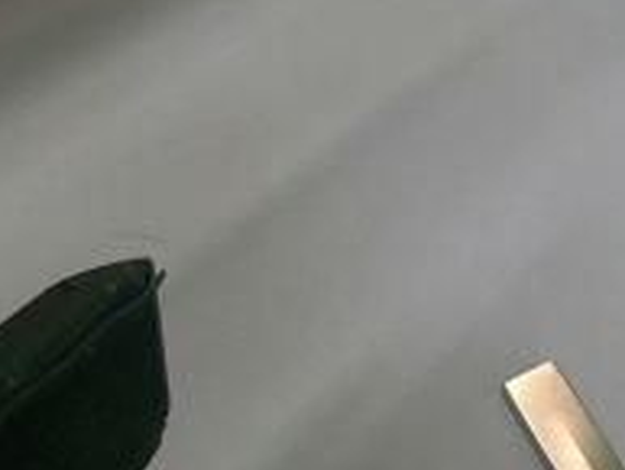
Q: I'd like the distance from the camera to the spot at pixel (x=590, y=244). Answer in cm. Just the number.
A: 15.5
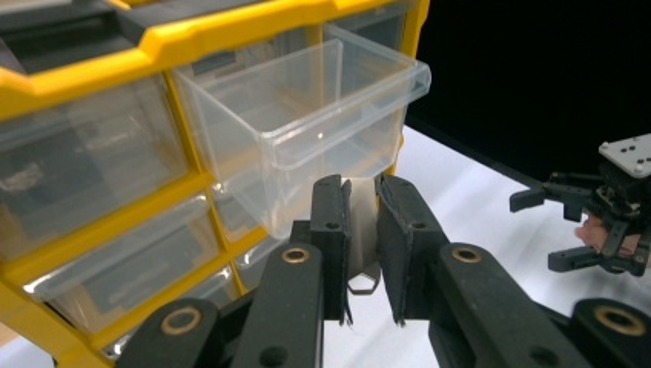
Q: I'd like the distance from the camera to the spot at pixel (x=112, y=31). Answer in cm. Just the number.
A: 20.2
